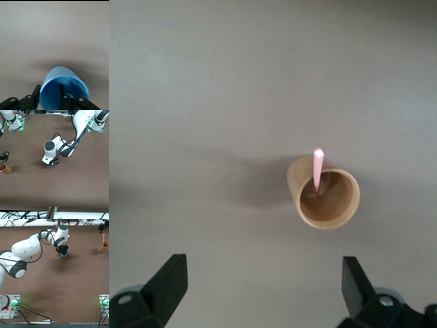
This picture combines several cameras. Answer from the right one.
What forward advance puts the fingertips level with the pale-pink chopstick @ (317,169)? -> Around 13.1 centimetres forward.
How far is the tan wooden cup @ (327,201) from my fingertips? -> About 26.2 centimetres from the tan wooden cup @ (327,201).
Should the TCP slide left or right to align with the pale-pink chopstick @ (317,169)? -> Confirmed: right.
